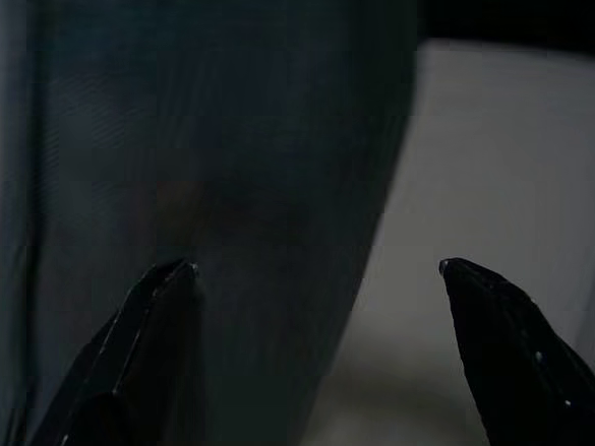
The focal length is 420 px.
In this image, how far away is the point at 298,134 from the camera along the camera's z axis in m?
0.099

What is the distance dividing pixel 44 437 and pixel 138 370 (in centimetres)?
1.6

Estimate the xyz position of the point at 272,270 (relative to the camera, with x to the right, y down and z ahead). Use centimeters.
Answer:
(-0.7, 1.3, 11.0)

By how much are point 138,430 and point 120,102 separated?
68 mm

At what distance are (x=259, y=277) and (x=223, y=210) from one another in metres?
0.021

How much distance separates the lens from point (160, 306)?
0.079m

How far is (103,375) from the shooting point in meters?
0.067

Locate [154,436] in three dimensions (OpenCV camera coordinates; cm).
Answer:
(-2.8, 4.1, 7.8)

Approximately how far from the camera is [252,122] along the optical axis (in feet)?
0.314

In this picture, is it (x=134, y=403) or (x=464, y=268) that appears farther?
(x=464, y=268)

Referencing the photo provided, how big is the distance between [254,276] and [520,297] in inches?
2.41

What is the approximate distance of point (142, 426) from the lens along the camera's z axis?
7.5 centimetres

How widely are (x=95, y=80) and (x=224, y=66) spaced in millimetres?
29

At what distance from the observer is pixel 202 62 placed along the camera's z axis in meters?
0.090

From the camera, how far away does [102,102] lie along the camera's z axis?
0.093 m

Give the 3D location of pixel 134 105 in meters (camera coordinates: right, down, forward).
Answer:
(-0.036, -0.026, 0.092)

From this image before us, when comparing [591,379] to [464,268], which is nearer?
[591,379]

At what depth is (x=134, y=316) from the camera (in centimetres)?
7.5

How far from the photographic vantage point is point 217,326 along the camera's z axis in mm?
107
